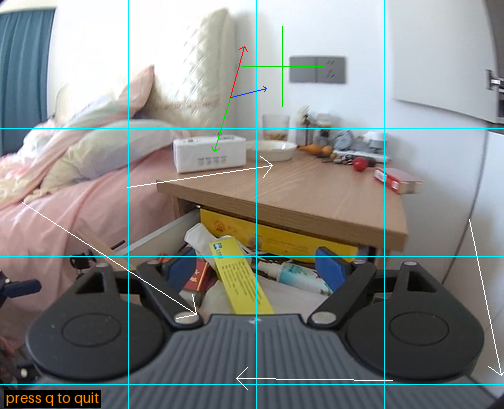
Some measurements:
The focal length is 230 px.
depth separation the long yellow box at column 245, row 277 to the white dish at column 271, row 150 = 22 centimeters
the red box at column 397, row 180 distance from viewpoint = 34 centimeters
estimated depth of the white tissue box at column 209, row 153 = 43 centimeters
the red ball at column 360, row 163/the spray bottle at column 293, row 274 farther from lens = The red ball
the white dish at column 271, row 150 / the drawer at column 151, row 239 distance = 31 centimeters
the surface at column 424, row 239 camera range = 62 centimeters
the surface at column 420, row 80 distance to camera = 47 centimeters
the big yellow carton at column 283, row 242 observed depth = 37 centimeters
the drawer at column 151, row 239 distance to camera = 36 centimeters
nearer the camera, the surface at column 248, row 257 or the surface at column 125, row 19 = The surface at column 248, row 257
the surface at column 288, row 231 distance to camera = 36 centimeters
